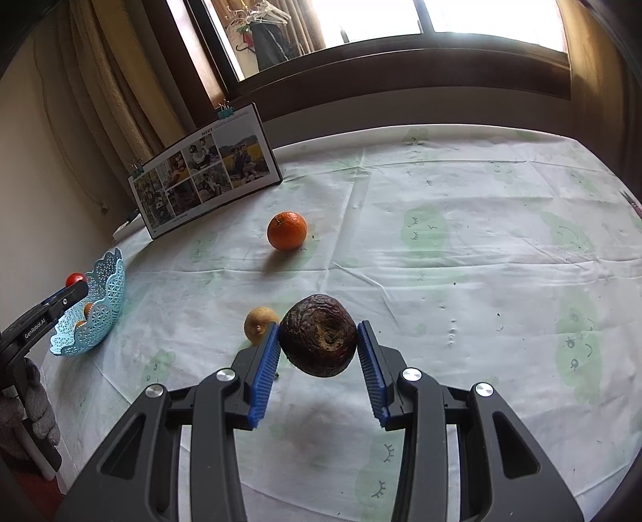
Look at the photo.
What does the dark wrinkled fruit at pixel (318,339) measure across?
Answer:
3.6 cm.
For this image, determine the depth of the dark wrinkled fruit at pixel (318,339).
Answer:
10.5 cm.
